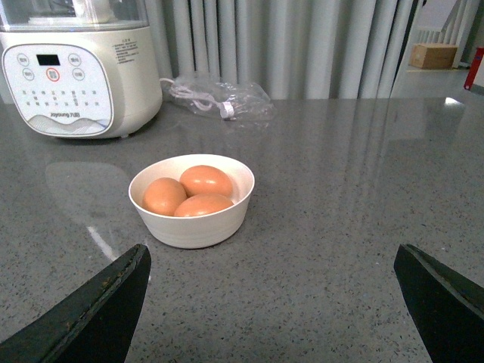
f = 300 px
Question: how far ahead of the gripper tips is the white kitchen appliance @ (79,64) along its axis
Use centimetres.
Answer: 36.2 cm

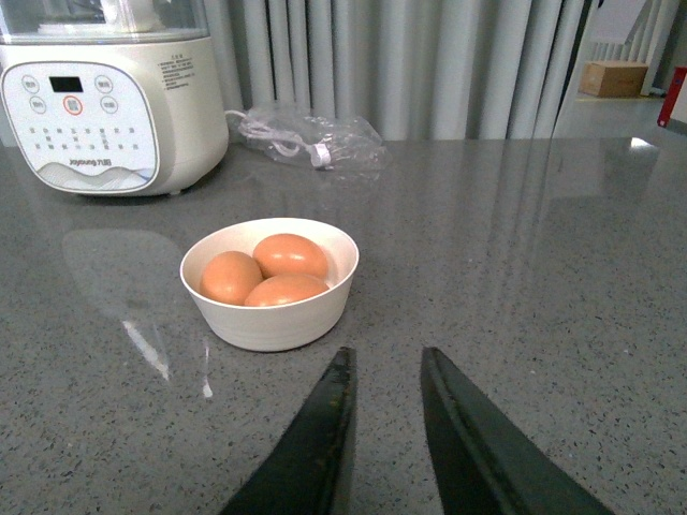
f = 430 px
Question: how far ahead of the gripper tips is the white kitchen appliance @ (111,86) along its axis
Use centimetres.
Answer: 36.1 cm

